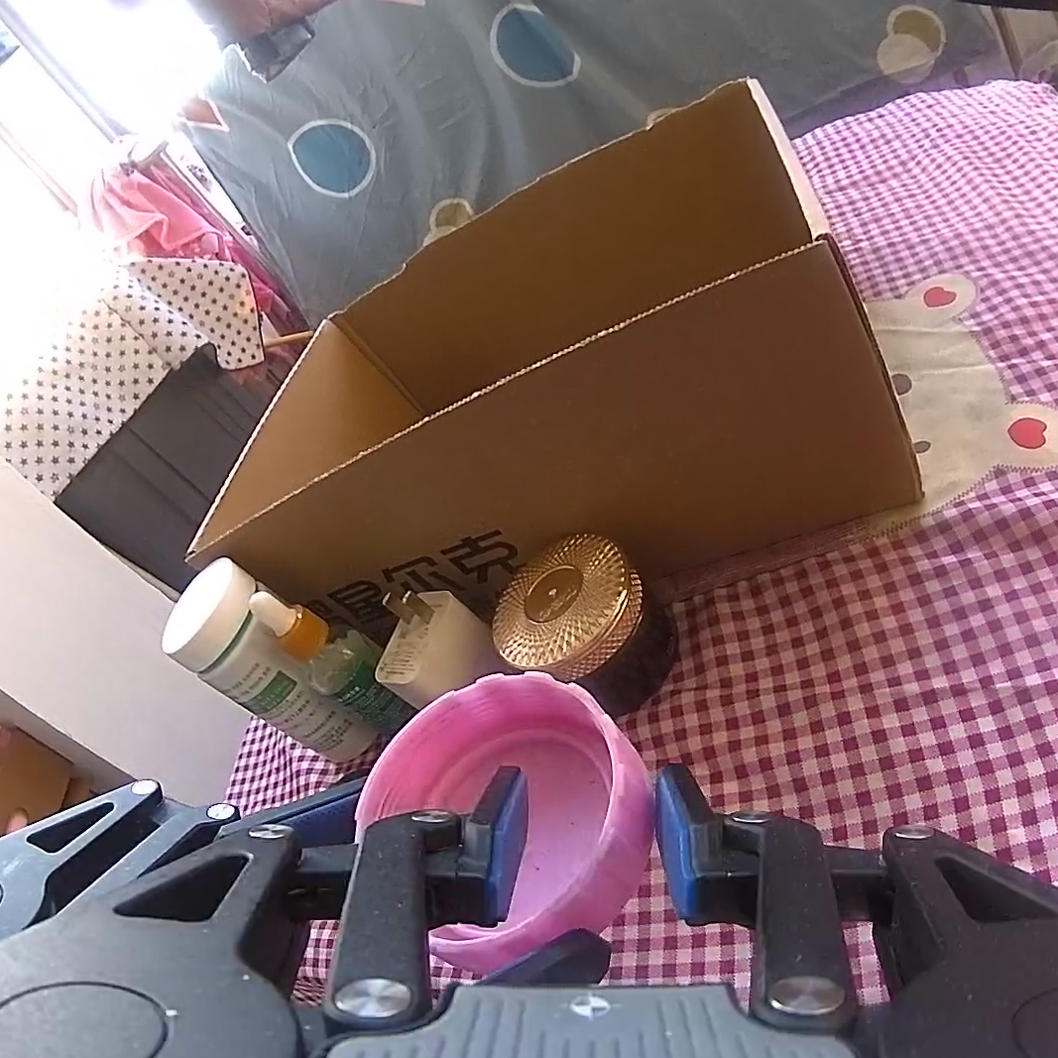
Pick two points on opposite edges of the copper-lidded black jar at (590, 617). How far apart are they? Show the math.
True size ≈ 6.5 cm
Endpoints: (514, 579), (675, 660)
Apparent size = √((675 - 514)² + (660 - 579)²) = 180 px
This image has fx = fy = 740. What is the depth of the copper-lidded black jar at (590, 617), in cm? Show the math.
Distance from the camera = focal length · true size / apparent size = 740 · 6.5 / 180 = 26.7 cm
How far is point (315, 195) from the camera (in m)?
1.48
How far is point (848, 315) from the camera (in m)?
0.19
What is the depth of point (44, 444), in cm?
89.0
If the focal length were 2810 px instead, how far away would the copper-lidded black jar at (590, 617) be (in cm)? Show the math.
Distance from the camera = focal length · true size / apparent size = 2810 · 6.5 / 180 = 101.5 cm
